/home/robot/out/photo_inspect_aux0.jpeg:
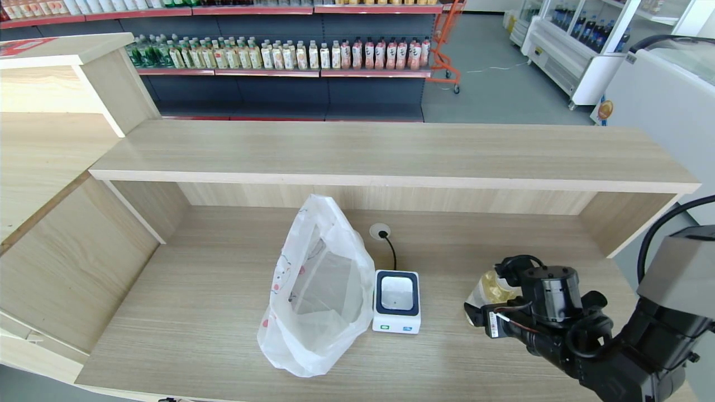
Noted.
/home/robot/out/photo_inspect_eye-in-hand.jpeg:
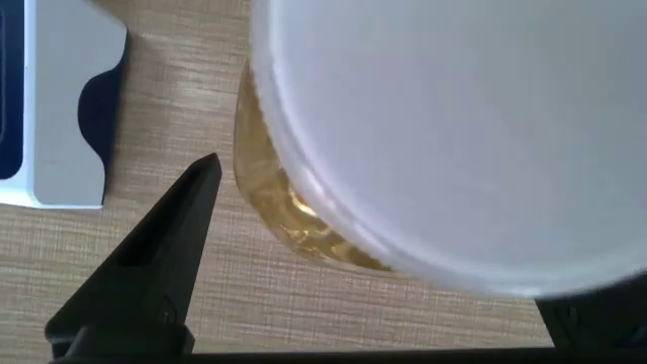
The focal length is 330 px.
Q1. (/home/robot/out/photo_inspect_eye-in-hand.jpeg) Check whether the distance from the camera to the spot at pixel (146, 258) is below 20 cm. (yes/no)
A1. yes

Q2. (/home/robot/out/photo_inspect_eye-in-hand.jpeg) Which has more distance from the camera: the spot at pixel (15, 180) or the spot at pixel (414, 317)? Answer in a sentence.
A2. The spot at pixel (414, 317) is the more distant one.

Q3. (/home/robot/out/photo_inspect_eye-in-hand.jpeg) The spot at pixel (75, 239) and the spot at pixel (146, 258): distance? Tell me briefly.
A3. 14.4 cm or so.

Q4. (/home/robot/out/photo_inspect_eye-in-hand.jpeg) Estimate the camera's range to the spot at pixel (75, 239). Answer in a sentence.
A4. I'd say 18.4 cm.

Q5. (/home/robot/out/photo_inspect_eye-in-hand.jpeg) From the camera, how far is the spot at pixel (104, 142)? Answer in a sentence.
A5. The spot at pixel (104, 142) sits about 17.8 cm away.

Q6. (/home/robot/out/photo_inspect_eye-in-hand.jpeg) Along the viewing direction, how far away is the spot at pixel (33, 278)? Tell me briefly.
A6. Looks like 18.3 cm.

